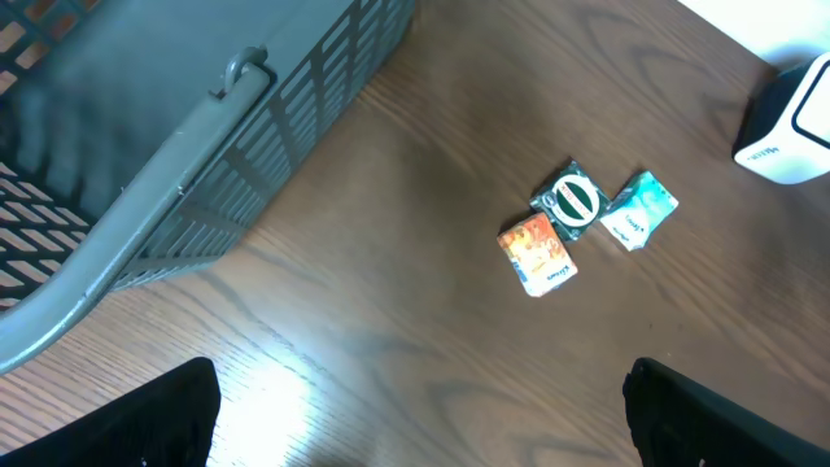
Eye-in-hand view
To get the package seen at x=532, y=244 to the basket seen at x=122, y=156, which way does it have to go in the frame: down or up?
up

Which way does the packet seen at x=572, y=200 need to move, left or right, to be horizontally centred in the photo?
left

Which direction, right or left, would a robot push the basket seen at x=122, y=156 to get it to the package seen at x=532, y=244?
right

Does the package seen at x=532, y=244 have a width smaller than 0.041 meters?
nope

